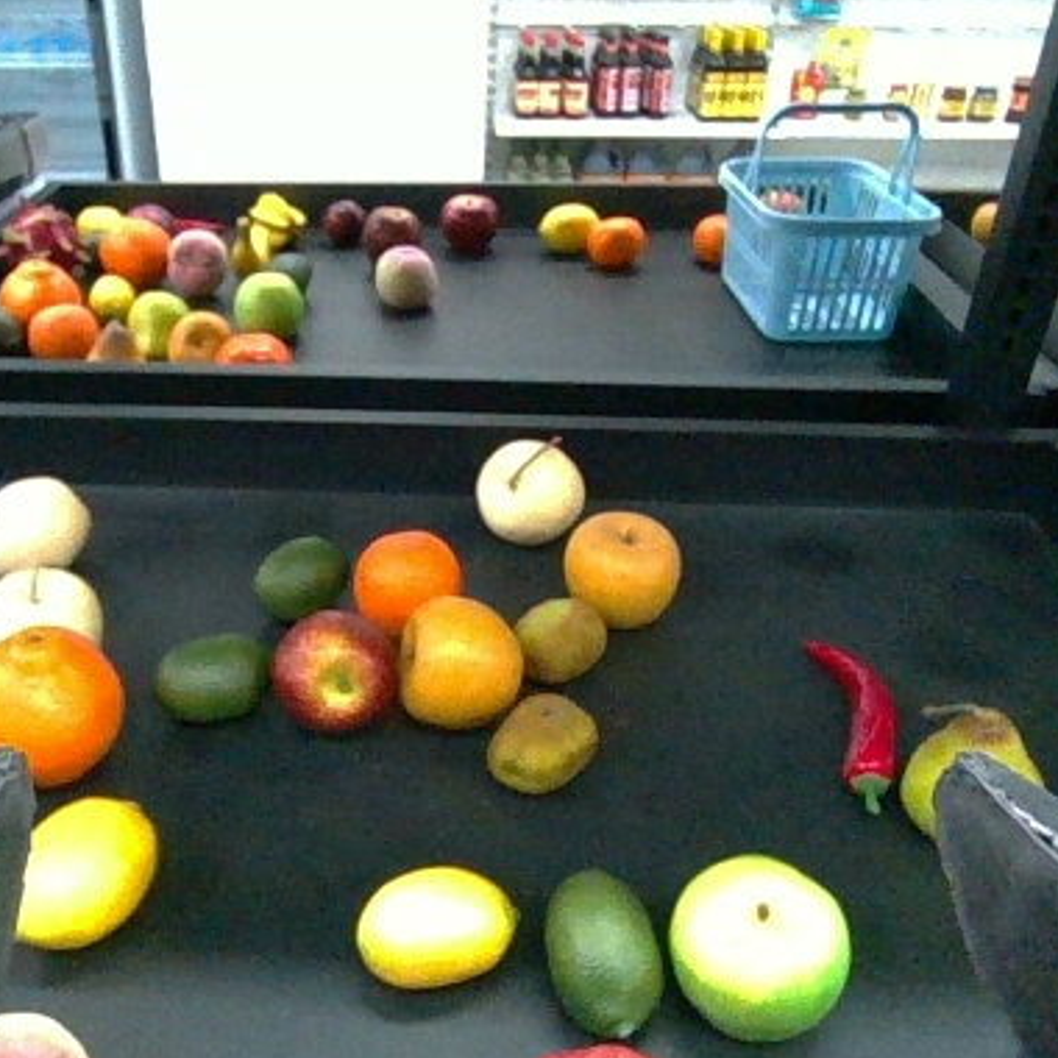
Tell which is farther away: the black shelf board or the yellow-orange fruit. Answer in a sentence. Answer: The black shelf board is farther.
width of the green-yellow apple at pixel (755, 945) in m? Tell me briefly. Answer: 0.082 m or so.
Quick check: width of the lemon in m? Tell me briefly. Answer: 0.081 m
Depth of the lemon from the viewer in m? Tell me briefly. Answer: About 0.538 m from the camera.
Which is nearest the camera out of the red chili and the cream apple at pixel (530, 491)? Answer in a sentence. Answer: It's the red chili.
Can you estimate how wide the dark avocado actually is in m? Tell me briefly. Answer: About 0.058 m, judging by the image.
